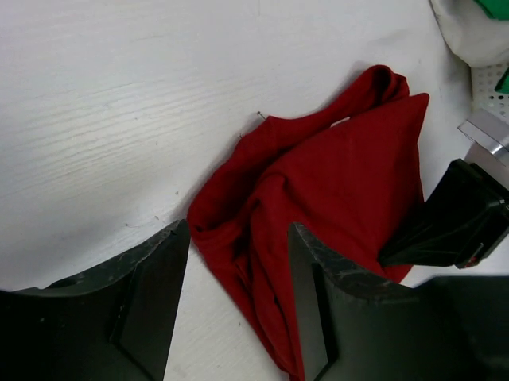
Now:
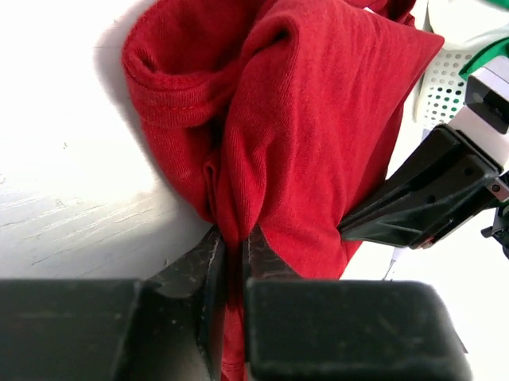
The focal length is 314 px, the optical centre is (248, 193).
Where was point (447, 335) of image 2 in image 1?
on the gripper
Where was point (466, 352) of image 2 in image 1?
on the gripper
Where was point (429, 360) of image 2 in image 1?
on the gripper
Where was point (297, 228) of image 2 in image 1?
hidden
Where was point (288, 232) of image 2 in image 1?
hidden
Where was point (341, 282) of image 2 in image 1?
on the gripper
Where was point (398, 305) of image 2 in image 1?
on the gripper
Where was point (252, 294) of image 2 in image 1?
on the gripper
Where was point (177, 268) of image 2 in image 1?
on the gripper
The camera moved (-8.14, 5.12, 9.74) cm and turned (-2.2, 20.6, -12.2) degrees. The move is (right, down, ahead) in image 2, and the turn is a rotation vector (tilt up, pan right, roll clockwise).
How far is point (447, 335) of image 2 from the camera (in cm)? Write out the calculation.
In image 1: it moves with the camera, so can't triangulate
Depth ≈ 3.1 cm
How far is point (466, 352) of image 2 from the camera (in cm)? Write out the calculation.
In image 1: it moves with the camera, so can't triangulate
Depth ≈ 3.0 cm
